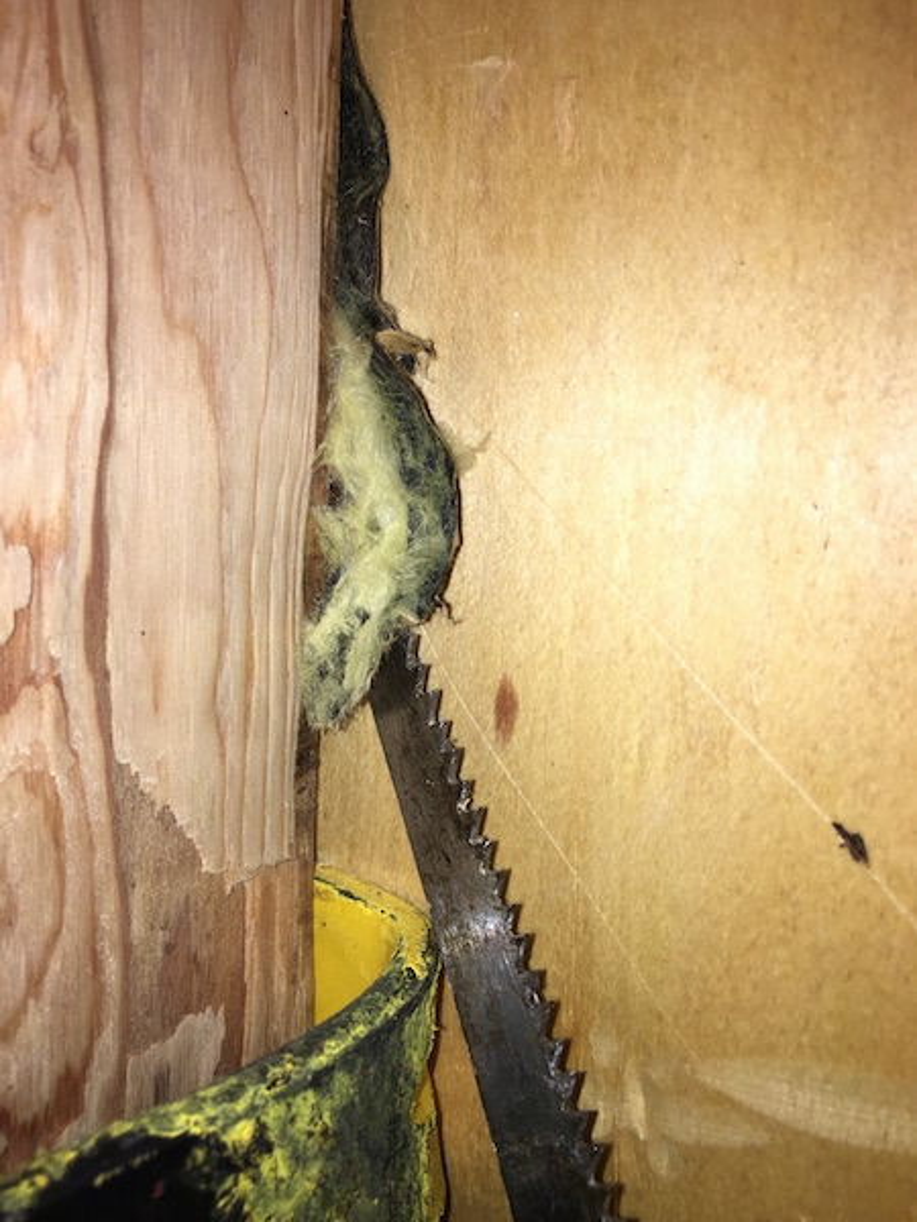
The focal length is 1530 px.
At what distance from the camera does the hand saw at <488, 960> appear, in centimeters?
28.3 cm
